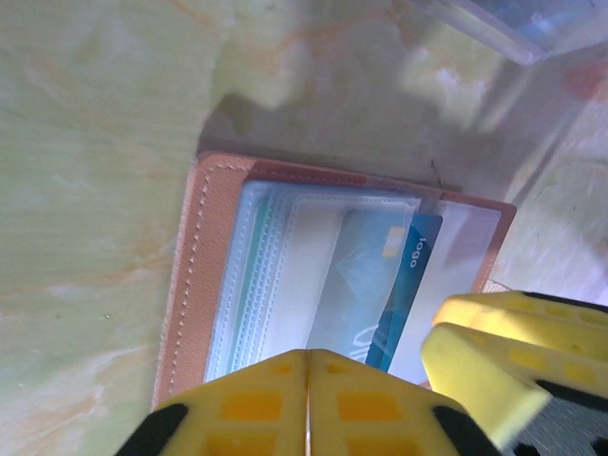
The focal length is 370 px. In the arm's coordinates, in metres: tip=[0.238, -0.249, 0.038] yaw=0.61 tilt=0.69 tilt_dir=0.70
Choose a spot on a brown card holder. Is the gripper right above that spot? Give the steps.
Brown card holder: pixel (190, 285)
Going straight down, the gripper lands at: (274, 314)
Error right in the picture ≈ -0.020 m
Error up in the picture ≈ 0.015 m
Picture right, in the arm's axes = (cos(yaw), sin(yaw)) = (cos(0.61), sin(0.61)) = (0.820, 0.573)
Picture up, in the arm's axes = (-sin(yaw), cos(yaw)) = (-0.573, 0.820)
Move = error right × picture right + error up × picture up = -0.020 × (0.820, 0.573) + 0.015 × (-0.573, 0.820) = (-0.025, 0.001) m
Target = tip + move = (0.238, -0.249) + (-0.025, 0.001) = (0.213, -0.248) m
Distance to move = √((-0.025)² + 0.001²) = 0.025 m
Lined up (within 0.02 m)? 0.025 ≥ 0.02, so no
